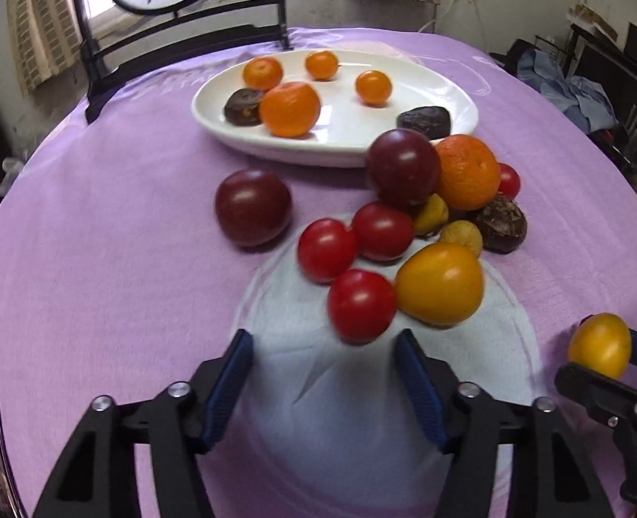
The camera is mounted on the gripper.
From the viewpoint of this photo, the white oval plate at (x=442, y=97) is 234 millimetres away.
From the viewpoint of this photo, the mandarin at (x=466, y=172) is 126 millimetres away.
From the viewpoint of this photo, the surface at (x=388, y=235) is 130 millimetres away.
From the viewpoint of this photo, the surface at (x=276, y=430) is 99 millimetres away.
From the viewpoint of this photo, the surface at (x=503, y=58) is 777 millimetres away.
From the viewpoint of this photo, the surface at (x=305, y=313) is 130 millimetres away.
